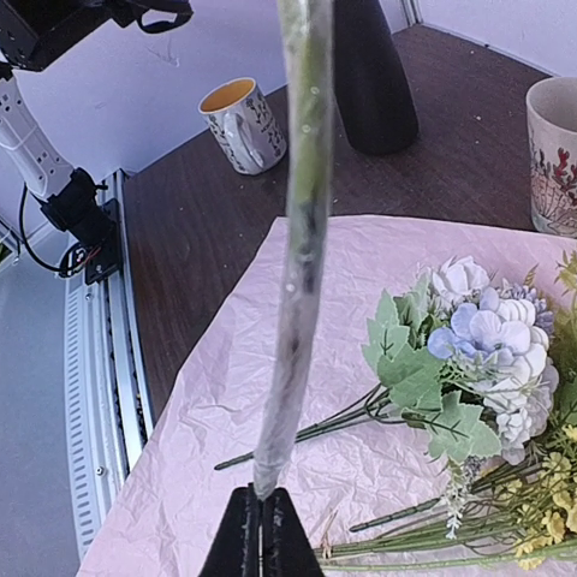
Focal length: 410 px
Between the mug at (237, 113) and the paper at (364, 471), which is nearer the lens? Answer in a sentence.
The closer one is the paper.

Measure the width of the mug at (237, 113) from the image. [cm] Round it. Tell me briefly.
Something like 8cm.

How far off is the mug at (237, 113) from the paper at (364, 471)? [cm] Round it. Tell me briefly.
Roughly 43cm.

